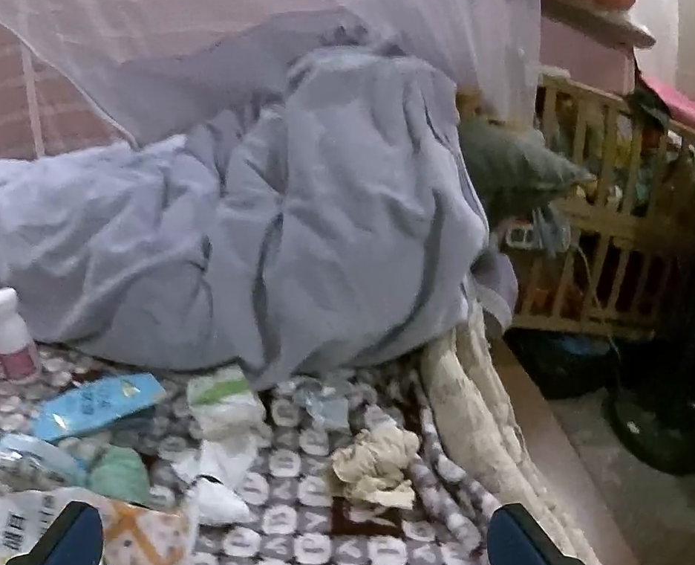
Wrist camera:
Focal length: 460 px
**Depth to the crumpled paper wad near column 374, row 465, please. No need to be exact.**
Approx. 30 cm.

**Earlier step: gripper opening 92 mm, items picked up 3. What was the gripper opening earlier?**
The gripper opening was 92 mm.

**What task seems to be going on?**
The gripper seems to be clearing litter off a bed.

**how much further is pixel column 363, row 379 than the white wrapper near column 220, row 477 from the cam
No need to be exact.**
Approx. 13 cm.

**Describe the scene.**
A bed with a patterned cover is littered with wrappers, crumpled paper and a white bottle, with a large grey quilt bunched up behind them. Sheer netting hangs at the back, and a wooden slatted crib or rack holding assorted items stands to the right. Two dark gripper tips show at the bottom edge.

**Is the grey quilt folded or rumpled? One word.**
Rumpled

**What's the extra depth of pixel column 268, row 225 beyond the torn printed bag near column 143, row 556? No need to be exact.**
Approx. 22 cm.

